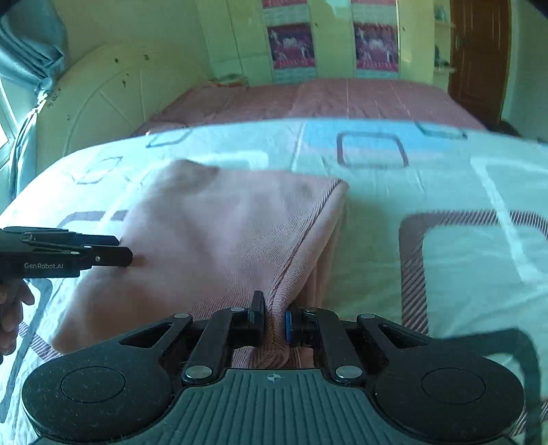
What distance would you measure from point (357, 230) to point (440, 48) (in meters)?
2.785

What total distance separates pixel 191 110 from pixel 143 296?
157.5 cm

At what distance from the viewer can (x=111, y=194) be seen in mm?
391

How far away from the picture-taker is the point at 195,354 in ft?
0.210

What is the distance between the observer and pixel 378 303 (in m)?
0.201

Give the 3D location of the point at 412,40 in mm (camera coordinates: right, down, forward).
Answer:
(1182, -1678, 1457)

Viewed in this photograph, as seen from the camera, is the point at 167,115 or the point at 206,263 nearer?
the point at 206,263

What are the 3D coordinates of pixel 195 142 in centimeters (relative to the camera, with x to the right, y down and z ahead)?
(-15.7, -18.6, 46.4)

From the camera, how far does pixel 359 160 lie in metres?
0.340

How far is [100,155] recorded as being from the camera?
1.804ft

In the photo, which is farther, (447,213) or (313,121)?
(313,121)

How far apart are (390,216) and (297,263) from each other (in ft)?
0.493

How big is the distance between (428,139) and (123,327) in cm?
48.8

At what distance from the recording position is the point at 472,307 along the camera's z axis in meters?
0.173

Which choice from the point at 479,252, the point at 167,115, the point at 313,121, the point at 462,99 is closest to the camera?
the point at 479,252

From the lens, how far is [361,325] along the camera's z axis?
0.082m

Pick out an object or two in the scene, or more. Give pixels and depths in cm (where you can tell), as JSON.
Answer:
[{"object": "cream headboard", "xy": [103, 103], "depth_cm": 99.8}, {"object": "curtain", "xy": [31, 45]}]

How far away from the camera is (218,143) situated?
1.440 ft
